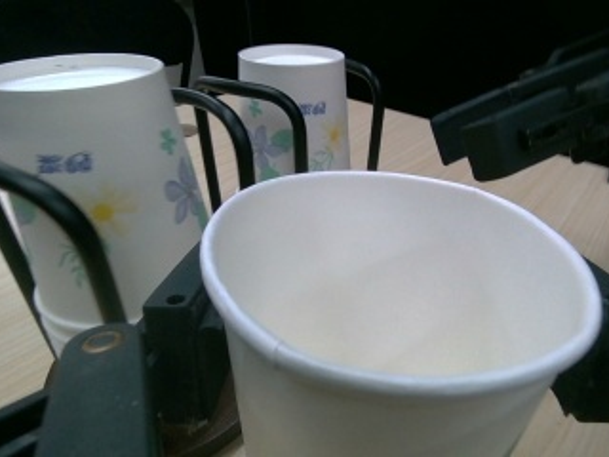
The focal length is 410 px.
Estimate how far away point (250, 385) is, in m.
0.060
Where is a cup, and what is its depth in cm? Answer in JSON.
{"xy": [389, 315], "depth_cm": 10.3}
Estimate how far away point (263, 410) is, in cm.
6.0
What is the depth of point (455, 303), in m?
0.094
